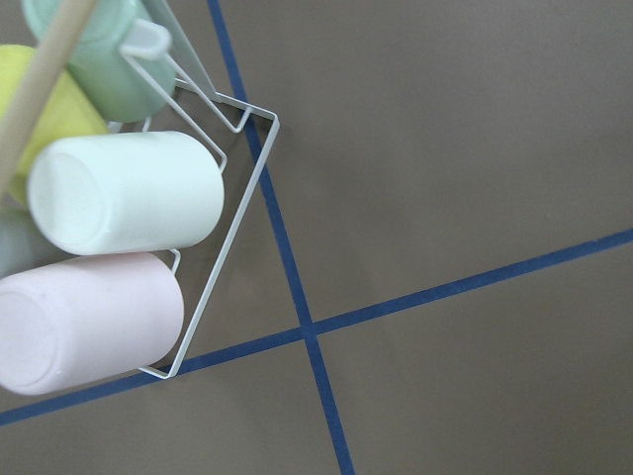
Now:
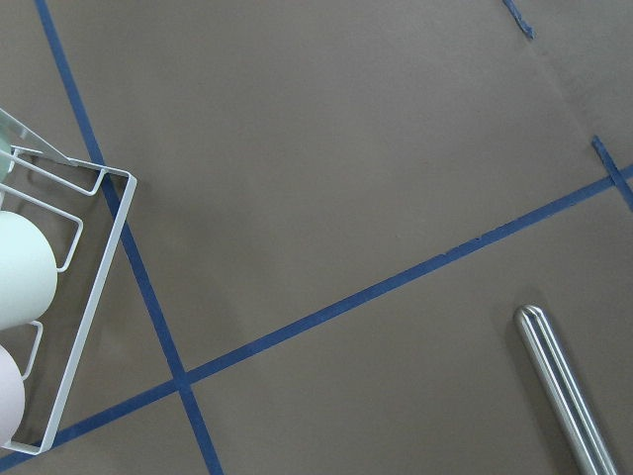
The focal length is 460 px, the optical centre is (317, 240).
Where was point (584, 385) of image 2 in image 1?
out of view
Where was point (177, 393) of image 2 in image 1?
[303, 341]
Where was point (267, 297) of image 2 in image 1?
[403, 259]
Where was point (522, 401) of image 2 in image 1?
out of view
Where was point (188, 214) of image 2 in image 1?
[329, 164]
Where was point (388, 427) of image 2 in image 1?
[515, 410]
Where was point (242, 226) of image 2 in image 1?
[384, 183]
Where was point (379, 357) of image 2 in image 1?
[513, 337]
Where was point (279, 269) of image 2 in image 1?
[418, 233]
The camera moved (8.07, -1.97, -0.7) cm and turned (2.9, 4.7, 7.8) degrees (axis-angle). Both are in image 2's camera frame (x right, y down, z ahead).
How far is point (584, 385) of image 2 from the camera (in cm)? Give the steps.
In image 1: out of view, so can't triangulate
Depth by eye ≈ 35.5 cm
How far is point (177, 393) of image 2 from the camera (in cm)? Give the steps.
In image 1: (303, 341)
Lens distortion: small
Without the rotation = (303, 341) rotated by (-2.9, -4.7, -7.8) degrees = (280, 370)
Disparity in x = 280 - 177 = 103 px
Pixels from centre = 280 - 317 = -37 px
Depth = (focal length * move right - pixels from centre * move ahead) / disparity = (460 * 8.07 - (-37) * (-0.7)) / 103 = (3712.2 - 25.9) / 103 = 3686.3 / 103 = 35.8 cm
